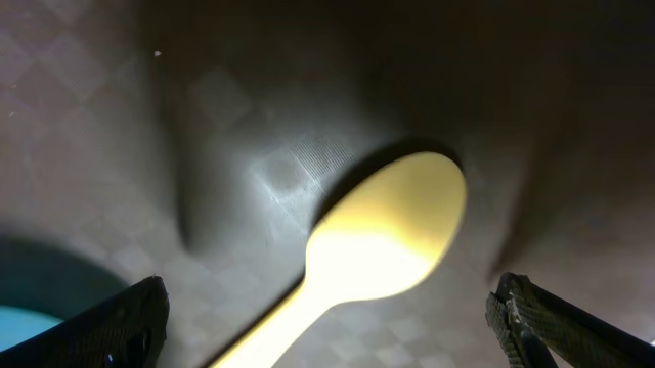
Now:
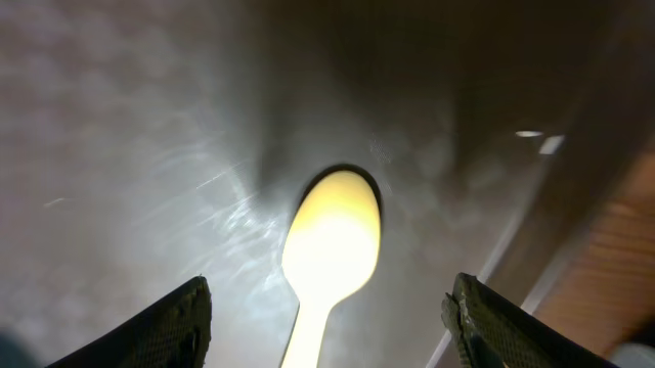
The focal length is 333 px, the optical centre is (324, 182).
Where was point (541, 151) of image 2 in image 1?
out of view
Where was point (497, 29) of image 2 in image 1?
out of view
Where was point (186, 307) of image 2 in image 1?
on the gripper
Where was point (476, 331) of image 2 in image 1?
on the gripper
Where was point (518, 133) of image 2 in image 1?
out of view
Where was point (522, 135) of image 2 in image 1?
out of view
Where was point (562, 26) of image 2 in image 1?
out of view
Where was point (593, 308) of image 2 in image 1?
out of view
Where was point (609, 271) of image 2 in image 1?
out of view
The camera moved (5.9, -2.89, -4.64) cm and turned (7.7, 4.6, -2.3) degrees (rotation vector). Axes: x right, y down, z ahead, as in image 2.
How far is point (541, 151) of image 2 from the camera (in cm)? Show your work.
In image 1: out of view, so can't triangulate
Depth by eye ≈ 11.3 cm
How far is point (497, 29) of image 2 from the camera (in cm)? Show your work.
In image 1: out of view, so can't triangulate
Depth by eye ≈ 9.9 cm
